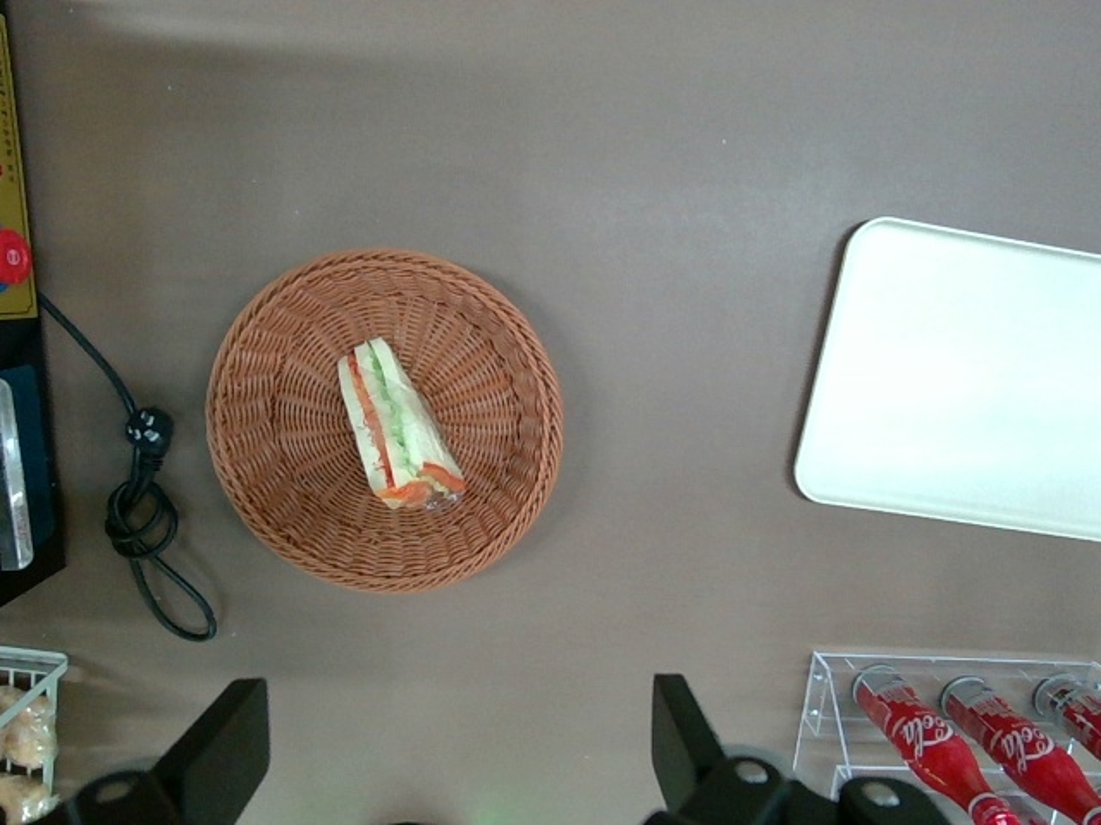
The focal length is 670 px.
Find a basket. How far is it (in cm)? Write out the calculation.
Location: (276, 499)
Edges: (207, 434), (562, 408)
Apparent size = sqrt((562 - 207)**2 + (434 - 408)**2) = 356 px
Physical size ~ 28.9 cm
Distance from the camera = focal length * physical size / apparent size = 670 * 28.9 / 356 = 54.4 cm
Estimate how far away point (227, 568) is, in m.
0.62
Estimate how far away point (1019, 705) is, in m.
0.68
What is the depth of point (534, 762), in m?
0.67
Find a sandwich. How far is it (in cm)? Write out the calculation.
Location: (396, 427)
Edges: (358, 448), (427, 412)
Apparent size = sqrt((427 - 358)**2 + (448 - 412)**2) = 78 px
Physical size ~ 5.9 cm
Distance from the camera = focal length * physical size / apparent size = 670 * 5.9 / 78 = 50.7 cm
